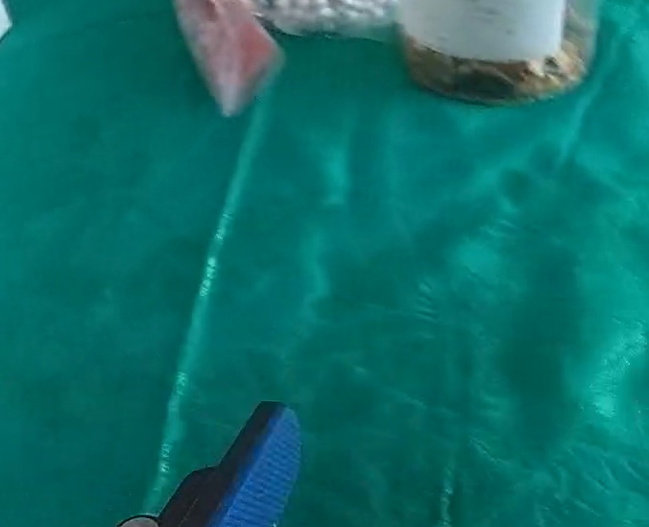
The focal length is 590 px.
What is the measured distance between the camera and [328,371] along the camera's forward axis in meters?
0.151

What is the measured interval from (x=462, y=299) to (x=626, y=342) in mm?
46

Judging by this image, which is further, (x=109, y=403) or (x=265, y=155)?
(x=265, y=155)

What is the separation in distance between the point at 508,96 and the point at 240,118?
3.94 inches

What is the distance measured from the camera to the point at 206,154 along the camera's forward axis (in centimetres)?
21.3

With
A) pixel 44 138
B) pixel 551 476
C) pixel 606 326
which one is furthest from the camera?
pixel 44 138

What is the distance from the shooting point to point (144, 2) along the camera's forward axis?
311 millimetres

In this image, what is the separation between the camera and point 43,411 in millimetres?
159

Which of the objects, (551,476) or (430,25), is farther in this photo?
(430,25)

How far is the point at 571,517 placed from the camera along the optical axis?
0.116 meters

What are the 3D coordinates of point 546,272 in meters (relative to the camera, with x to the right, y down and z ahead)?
(0.061, 0.002, 0.157)

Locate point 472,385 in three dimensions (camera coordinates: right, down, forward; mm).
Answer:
(36, 30, 141)

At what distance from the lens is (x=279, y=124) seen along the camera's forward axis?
21.6 cm

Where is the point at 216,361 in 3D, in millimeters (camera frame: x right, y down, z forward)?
(-30, 26, 159)

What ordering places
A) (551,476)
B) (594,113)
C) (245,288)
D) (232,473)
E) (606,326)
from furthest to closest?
1. (594,113)
2. (245,288)
3. (606,326)
4. (551,476)
5. (232,473)

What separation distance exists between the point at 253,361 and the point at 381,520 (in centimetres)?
5.4

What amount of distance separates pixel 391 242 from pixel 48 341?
0.113m

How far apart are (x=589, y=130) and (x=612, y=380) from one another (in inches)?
3.84

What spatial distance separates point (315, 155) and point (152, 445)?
0.108 meters

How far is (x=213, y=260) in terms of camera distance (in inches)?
7.12

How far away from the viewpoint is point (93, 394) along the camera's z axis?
16.0 centimetres

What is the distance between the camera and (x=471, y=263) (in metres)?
0.164

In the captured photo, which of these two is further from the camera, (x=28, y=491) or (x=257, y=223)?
(x=257, y=223)
